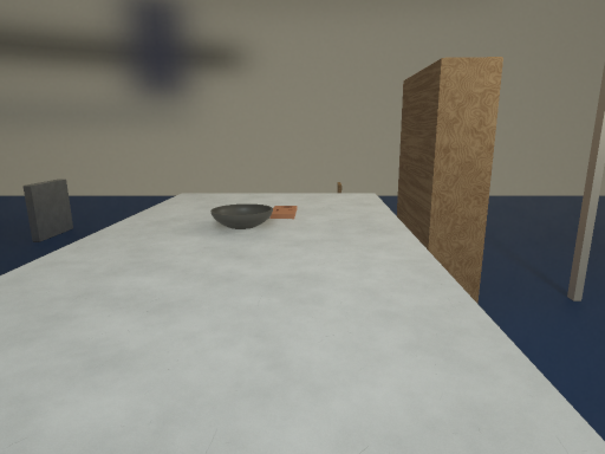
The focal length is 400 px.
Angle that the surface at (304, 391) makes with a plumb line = 90°
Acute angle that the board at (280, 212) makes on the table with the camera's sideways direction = 88°
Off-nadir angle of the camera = 76°
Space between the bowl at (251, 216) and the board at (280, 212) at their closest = 2.4 centimetres
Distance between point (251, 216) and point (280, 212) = 13.6 centimetres
